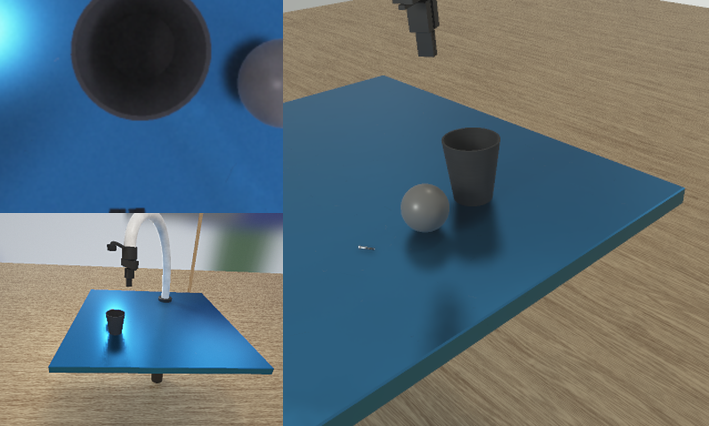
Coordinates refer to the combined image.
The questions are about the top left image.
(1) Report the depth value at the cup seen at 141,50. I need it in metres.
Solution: Around 0.349 metres.
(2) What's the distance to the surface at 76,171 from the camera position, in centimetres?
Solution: Around 37.1 centimetres.
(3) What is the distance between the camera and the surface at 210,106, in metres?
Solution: Around 0.361 metres.
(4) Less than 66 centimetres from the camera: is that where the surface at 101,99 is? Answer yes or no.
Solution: Yes.
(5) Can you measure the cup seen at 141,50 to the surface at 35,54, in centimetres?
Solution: Around 9.0 centimetres.
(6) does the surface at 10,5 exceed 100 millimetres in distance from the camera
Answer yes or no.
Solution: Yes.
